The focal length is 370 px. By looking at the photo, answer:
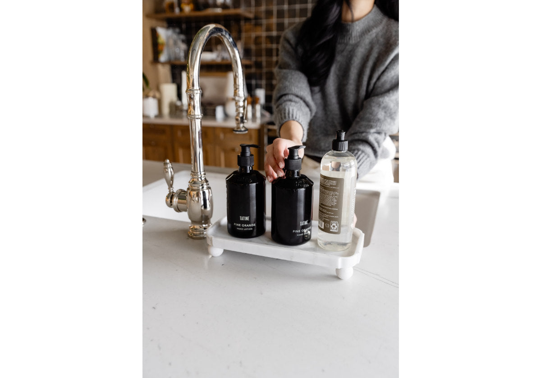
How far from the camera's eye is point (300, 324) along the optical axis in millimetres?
510

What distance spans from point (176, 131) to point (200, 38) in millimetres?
2615

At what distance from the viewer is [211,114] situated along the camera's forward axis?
3436mm

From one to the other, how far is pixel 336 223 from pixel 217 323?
241 millimetres

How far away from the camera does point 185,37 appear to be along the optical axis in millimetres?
3646

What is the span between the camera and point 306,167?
1.45 metres

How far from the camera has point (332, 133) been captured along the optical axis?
139cm

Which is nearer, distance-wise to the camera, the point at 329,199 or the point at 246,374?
the point at 246,374

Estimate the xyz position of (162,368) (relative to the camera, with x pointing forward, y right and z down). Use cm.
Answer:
(44, -13, 21)

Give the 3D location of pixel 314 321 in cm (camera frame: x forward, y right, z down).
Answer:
(52, 6, 19)

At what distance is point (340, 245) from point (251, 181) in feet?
0.61

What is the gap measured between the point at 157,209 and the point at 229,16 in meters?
2.74

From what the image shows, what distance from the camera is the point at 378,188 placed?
1131 millimetres

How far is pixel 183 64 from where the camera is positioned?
3568mm

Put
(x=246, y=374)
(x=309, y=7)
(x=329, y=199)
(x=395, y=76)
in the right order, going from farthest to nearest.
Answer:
(x=309, y=7)
(x=395, y=76)
(x=329, y=199)
(x=246, y=374)

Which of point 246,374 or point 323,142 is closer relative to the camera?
point 246,374

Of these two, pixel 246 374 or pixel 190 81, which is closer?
pixel 246 374

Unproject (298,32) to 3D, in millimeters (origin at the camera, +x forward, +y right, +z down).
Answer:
(1302, 99, -548)

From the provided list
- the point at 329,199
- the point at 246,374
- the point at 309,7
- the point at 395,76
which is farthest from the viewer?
the point at 309,7

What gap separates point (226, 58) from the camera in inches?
132

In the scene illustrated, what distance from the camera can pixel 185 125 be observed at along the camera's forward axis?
3137mm

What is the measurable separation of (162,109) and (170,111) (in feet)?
0.24

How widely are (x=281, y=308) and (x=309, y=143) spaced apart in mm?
964
